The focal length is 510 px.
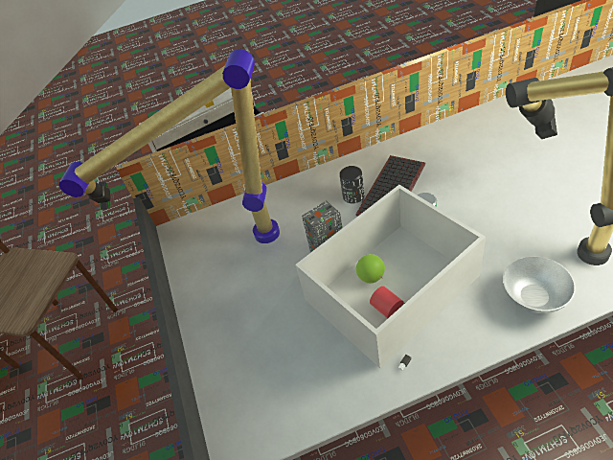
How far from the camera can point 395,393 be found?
1252 millimetres

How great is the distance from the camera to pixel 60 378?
8.171 ft

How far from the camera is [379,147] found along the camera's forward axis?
187.2 centimetres

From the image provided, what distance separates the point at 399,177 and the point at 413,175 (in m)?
0.045

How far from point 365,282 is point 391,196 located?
0.257 meters

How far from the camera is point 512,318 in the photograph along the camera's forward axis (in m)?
1.334

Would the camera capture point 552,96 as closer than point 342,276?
Yes

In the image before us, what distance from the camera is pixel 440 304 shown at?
1346 mm

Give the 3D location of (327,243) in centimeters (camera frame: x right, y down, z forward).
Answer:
(5.6, 3.8, 138.1)

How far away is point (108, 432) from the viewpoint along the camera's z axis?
226.4cm

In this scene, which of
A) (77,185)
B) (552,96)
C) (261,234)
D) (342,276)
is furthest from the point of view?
(261,234)

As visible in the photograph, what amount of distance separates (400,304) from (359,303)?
124 millimetres

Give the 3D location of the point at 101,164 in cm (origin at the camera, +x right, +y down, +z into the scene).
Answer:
(-53.0, -16.9, 131.1)

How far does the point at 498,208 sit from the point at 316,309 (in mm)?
659

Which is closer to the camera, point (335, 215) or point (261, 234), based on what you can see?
point (335, 215)

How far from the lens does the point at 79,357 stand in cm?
255.1

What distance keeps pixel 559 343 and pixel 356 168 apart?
4.230 ft

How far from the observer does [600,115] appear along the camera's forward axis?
179.6cm

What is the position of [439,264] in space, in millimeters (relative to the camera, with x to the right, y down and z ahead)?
(387, 99, 1482)

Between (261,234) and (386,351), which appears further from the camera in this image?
(261,234)

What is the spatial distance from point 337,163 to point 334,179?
8.6cm

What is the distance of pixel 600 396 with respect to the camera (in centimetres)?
203.5

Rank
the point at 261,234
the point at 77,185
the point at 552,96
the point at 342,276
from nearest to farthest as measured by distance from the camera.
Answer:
the point at 552,96, the point at 77,185, the point at 342,276, the point at 261,234
